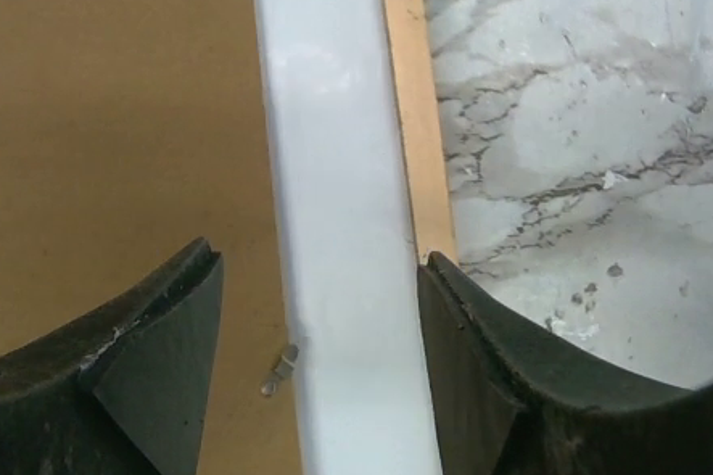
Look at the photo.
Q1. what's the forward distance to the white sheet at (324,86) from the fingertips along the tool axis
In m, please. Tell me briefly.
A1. About 0.115 meters, forward only.

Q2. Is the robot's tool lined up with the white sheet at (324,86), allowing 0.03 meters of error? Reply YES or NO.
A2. NO

